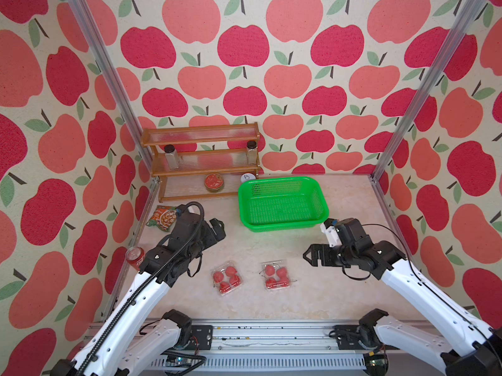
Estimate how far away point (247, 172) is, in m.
1.145
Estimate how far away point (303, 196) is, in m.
1.133
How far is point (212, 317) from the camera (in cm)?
80.0
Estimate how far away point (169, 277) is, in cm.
48.4
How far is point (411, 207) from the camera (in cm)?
99.1
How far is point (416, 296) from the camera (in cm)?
46.8
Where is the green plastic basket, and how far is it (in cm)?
(266, 205), 111.0 cm
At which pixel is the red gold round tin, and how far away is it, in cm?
(214, 181), 114.8 cm
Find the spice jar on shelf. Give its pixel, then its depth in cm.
(252, 154), 101.8 cm
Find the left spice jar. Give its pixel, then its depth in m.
(171, 156), 0.989 m
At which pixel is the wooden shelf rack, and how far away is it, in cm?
(192, 162), 116.8 cm
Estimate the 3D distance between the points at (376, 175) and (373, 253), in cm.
84.2
